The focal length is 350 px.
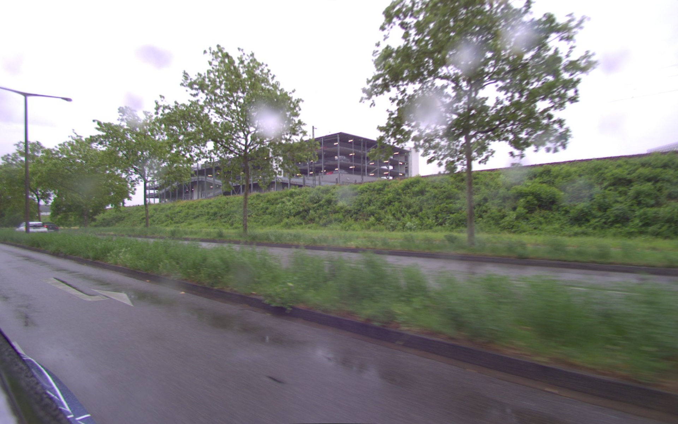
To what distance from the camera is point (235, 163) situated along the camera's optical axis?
23713 mm

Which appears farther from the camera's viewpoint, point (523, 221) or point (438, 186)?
point (438, 186)

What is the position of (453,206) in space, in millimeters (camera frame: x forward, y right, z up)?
(28448, 9699, 297)

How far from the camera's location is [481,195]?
2838 centimetres

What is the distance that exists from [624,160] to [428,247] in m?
20.2

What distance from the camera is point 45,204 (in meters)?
55.4

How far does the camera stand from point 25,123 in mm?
23975

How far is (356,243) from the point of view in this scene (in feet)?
55.0

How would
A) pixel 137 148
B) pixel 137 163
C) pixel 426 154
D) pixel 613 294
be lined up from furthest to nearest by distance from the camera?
pixel 137 163, pixel 137 148, pixel 426 154, pixel 613 294

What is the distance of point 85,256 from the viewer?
12642mm

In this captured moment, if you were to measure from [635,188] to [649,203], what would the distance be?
1.36 meters

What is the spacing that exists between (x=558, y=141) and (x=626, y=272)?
686 cm

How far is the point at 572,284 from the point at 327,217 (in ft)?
94.4

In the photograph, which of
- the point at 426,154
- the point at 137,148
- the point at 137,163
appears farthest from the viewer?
the point at 137,163

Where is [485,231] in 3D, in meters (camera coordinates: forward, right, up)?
(23.81, 10.24, -1.35)

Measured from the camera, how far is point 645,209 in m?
20.5

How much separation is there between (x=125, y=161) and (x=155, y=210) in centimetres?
4767

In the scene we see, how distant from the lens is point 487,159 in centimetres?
1677

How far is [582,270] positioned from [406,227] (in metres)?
18.7

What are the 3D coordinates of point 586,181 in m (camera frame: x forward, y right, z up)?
(23.51, 16.86, 1.92)

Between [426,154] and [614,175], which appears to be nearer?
[426,154]

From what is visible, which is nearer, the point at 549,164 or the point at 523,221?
the point at 523,221

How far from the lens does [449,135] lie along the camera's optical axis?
1364 cm
